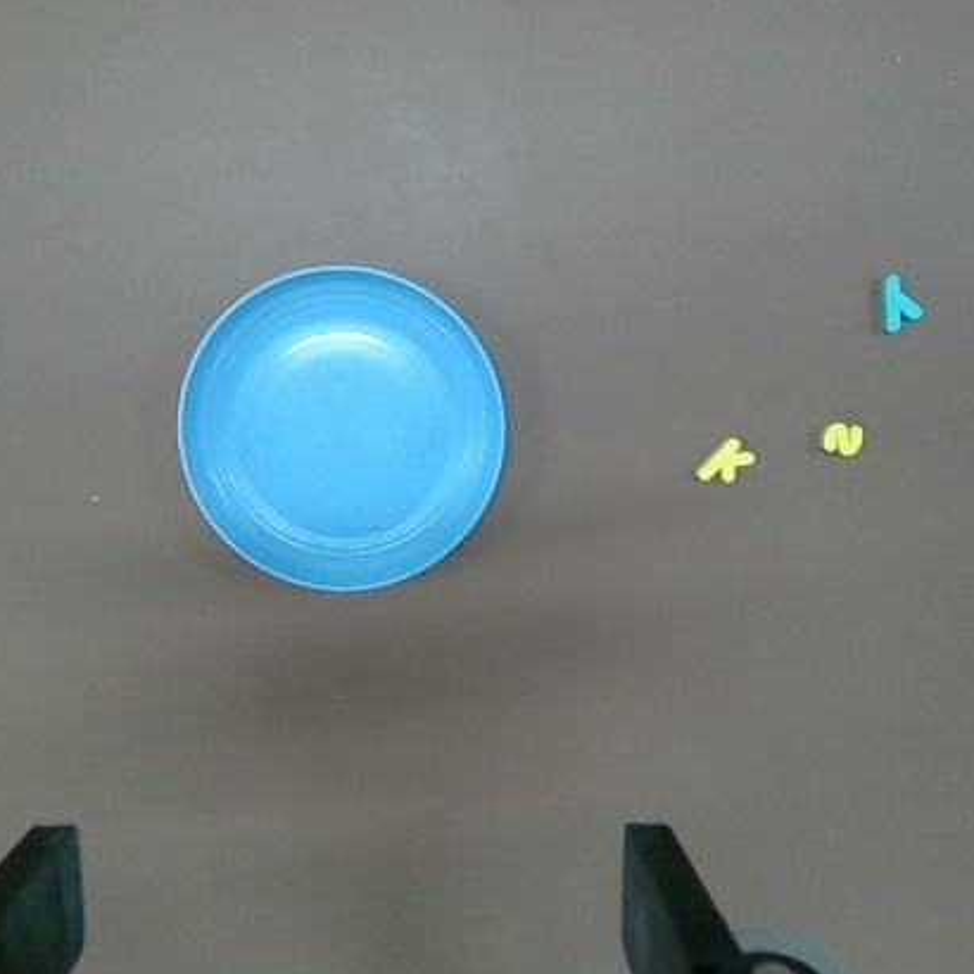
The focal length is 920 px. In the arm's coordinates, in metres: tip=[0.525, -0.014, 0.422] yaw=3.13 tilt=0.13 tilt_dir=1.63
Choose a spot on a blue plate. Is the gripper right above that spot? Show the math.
Blue plate: pixel (340, 402)
Where the gripper would land: (390, 449)
Error right in the image: about -0.029 m
Error up in the image: about 0.030 m
Image right, in the arm's axes = (cos(yaw), sin(yaw)) = (cos(3.13), sin(3.13)) = (-1.000, 0.012)
Image up, in the arm's axes = (-sin(yaw), cos(yaw)) = (-0.012, -1.000)
Move = error right * image right + error up * image up = -0.029 * (-1.000, 0.012) + 0.030 * (-0.012, -1.000) = (0.029, -0.030) m
Target = tip + move = (0.525, -0.014) + (0.029, -0.030) = (0.554, -0.044) m
Length of the move = sqrt(0.029^2 + (-0.030)^2) = 0.042 m
Lined up (within 0.02 m)? 0.042 >= 0.02, so no
